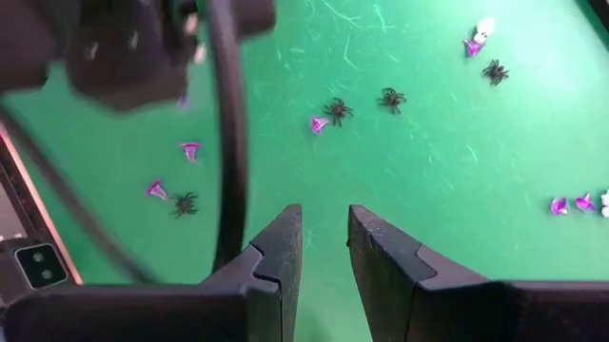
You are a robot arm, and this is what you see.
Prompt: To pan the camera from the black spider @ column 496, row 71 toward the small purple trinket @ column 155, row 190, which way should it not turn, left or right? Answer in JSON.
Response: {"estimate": "right"}

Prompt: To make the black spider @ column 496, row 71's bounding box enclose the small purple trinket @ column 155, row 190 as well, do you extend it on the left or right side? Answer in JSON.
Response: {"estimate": "left"}

